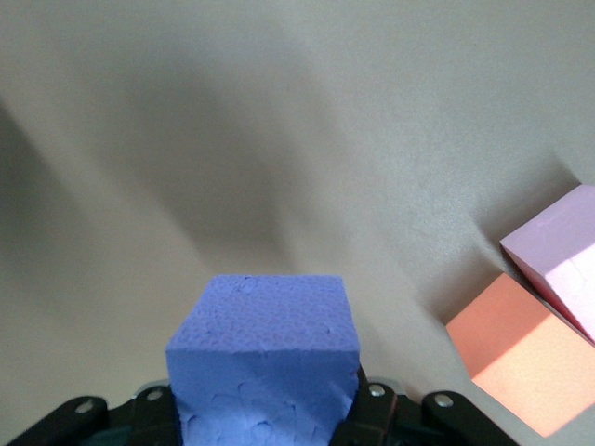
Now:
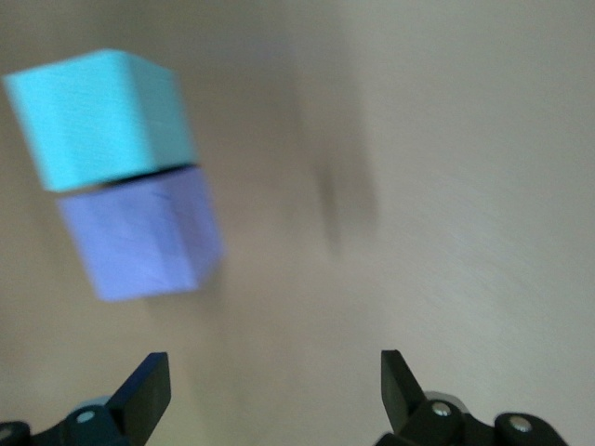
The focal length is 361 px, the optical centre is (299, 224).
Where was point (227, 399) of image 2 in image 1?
[21, 274]
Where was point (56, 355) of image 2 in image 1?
out of view
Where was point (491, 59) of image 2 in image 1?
out of view
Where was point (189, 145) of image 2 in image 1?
out of view
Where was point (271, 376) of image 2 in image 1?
[43, 233]
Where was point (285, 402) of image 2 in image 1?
[66, 255]
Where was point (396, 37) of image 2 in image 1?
out of view
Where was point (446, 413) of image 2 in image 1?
on the gripper
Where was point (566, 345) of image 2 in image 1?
[243, 82]
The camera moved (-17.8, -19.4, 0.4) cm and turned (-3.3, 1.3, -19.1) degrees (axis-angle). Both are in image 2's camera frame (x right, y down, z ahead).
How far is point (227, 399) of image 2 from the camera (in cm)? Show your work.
Match in image 1: (21, 274)
Lens distortion: small
Without the rotation = (21, 274) rotated by (3.3, -1.3, 19.1) degrees = (10, 157)
Shift in y = 157 - 399 = -242 px
Pixels from centre = 157 - 224 = -67 px
Depth = (focal length * move down - pixels from centre * move ahead) / shift = (361 * (-19.4) - (-67) * 0.4) / (-242) = (-7003.4 - (-26.8)) / (-242) = -6976.6 / (-242) = 28.8 cm
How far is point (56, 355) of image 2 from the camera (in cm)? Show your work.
Match in image 1: out of view, so can't triangulate
Depth ~ 30.7 cm
